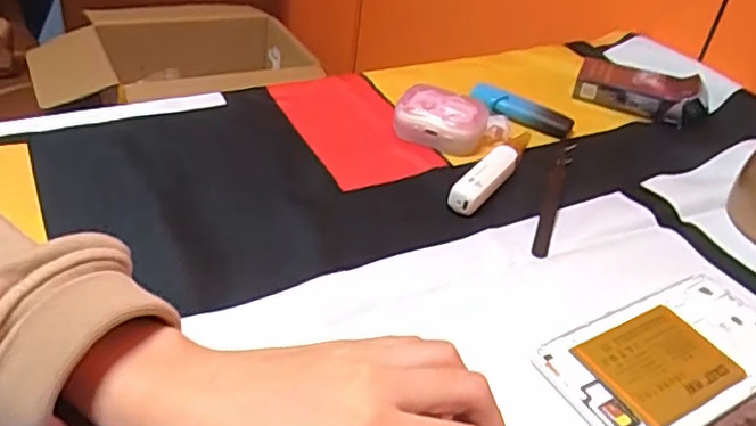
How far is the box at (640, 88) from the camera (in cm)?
57.7
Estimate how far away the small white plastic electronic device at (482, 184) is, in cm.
43.9
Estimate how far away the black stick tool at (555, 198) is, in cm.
45.7
